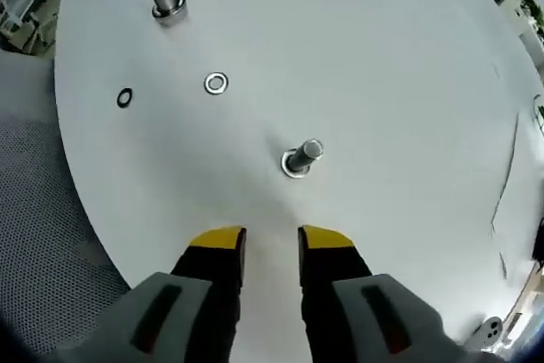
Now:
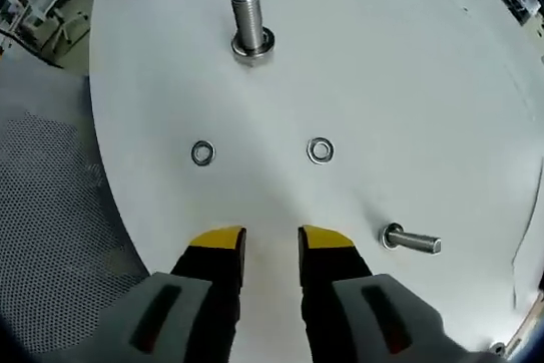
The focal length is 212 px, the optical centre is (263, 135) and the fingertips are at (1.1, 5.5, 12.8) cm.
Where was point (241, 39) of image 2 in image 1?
[157, 4]
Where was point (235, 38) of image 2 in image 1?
[156, 5]
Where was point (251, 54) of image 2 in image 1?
[166, 15]
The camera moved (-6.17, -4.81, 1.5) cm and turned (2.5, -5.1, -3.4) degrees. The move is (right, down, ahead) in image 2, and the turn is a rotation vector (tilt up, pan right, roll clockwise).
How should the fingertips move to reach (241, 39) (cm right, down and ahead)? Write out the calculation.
Match in image 1: (157, 4)
Lens distortion: too large to triangulate
Depth ≈ 15.4 cm
Right of the camera ≈ -1.7 cm
Down from the camera ≈ -7.5 cm
From the fingertips = (right, down, depth) − fingertips = (-1.7, -7.5, 15.4) − (1.1, 5.5, 12.8) = (-2.8, -13.0, 2.6) cm
Between the fingers? no
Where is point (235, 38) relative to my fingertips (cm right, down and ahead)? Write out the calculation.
Match in image 1: (156, 5)
Lens distortion: too large to triangulate
Depth ≈ 16.4 cm
Right of the camera ≈ -2.3 cm
Down from the camera ≈ -8.1 cm
From the fingertips = (right, down, depth) − fingertips = (-2.3, -8.1, 16.4) − (1.1, 5.5, 12.8) = (-3.4, -13.6, 3.6) cm
Between the fingers? no
